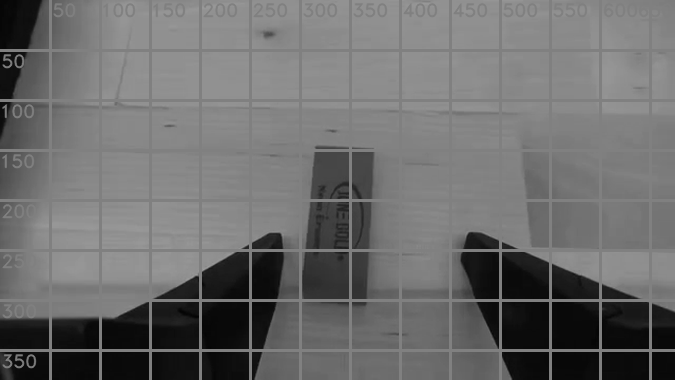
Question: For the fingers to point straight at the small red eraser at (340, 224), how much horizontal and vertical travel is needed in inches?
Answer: Left: 0.4 inches, then up: 0.4 inches.

